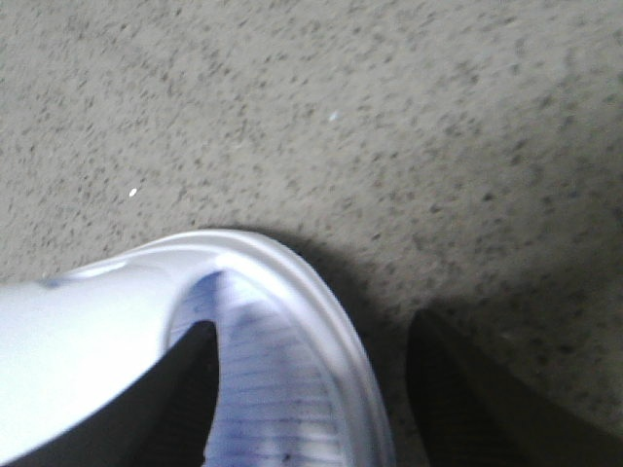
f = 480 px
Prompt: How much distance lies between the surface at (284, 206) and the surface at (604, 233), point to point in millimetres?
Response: The segment joining the surface at (284, 206) and the surface at (604, 233) has a length of 89 mm.

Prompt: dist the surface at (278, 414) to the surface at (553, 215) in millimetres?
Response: Straight-line distance, the surface at (278, 414) to the surface at (553, 215): 87 mm.

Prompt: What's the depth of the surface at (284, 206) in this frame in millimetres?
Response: The distance between the lens and the surface at (284, 206) is 156 mm.

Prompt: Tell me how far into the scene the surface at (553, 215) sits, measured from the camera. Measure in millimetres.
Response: From where the picture was taken, the surface at (553, 215) is about 120 mm away.

